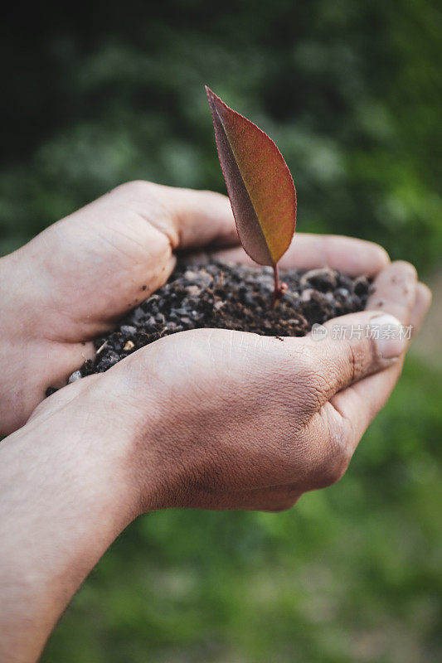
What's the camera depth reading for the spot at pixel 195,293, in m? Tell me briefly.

About 0.348m from the camera.

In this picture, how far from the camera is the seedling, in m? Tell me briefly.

The camera is 0.324m from the seedling.

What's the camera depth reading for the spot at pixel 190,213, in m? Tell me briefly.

About 0.377m.

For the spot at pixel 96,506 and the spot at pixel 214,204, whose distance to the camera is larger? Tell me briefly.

the spot at pixel 214,204

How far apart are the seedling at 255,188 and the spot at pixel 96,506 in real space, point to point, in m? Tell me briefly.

Approximately 0.137m.

